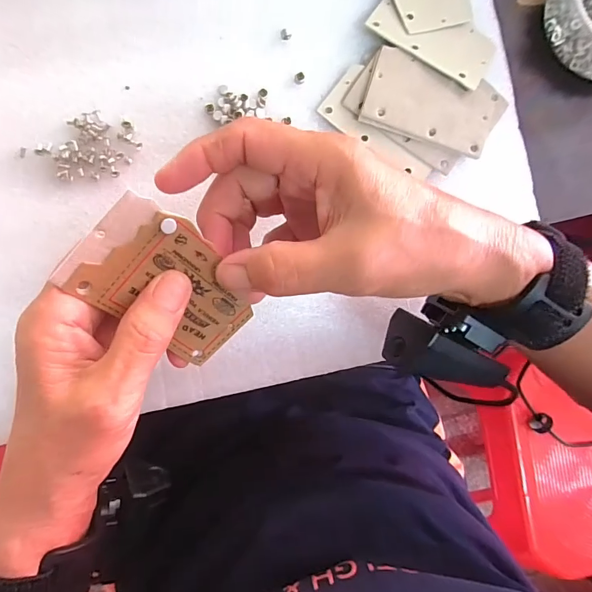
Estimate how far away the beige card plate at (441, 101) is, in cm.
27.0
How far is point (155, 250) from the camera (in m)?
0.18
